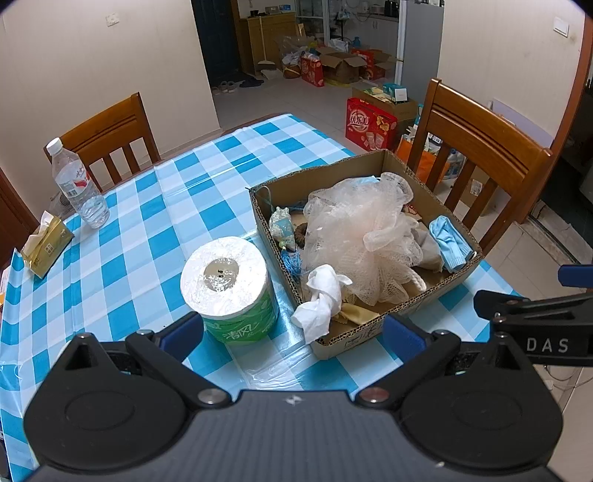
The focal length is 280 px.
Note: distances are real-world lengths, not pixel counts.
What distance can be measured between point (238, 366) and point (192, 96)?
6.715 ft

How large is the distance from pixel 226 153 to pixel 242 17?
3512 mm

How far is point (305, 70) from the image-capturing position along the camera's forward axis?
276.3cm

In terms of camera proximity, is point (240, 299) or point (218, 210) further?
point (218, 210)

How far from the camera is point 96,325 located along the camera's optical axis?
0.348 meters

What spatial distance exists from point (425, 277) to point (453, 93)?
0.521 metres

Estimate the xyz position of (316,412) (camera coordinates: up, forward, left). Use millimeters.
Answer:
(-36, 52, -5)

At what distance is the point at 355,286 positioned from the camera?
29.2 cm

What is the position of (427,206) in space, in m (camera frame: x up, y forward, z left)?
(0.064, 0.386, -0.204)

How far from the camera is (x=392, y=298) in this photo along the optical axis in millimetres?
307

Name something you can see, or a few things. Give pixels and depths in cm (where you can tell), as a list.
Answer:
- crumpled white tissue (321, 300): 26.0 cm
- yellow tissue pack (46, 245)
- clear plastic water bottle (76, 185)
- blue-and-white checked tabletop (122, 230): 47.3 cm

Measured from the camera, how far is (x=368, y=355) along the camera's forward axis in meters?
0.309

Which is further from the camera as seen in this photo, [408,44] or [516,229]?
[408,44]

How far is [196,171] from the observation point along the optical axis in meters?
0.564

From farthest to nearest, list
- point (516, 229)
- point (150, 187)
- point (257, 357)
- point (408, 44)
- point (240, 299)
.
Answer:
point (408, 44) → point (516, 229) → point (150, 187) → point (257, 357) → point (240, 299)

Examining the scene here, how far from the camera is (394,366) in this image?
0.970ft

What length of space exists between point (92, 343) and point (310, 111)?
2563 mm

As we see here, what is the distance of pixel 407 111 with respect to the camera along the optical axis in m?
1.535
